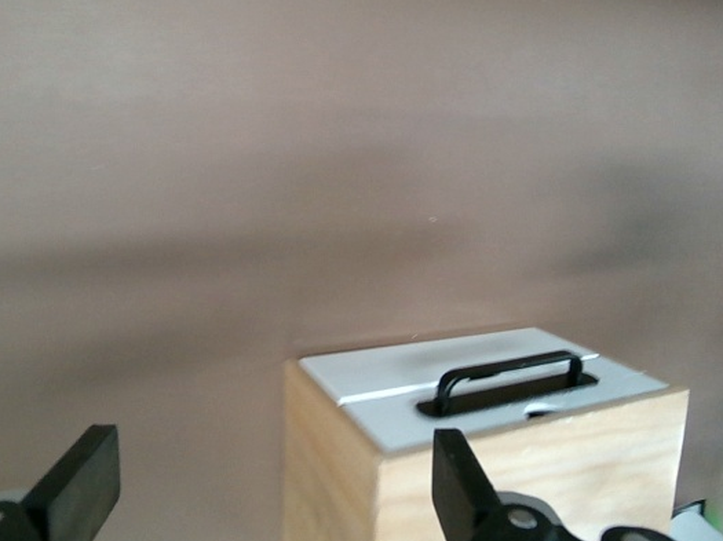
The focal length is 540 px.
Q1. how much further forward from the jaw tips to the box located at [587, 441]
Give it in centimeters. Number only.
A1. 29.0

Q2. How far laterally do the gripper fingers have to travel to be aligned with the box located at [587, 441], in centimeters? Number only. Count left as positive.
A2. -25.2

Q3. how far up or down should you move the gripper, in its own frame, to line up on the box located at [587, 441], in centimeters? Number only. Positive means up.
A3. -14.3

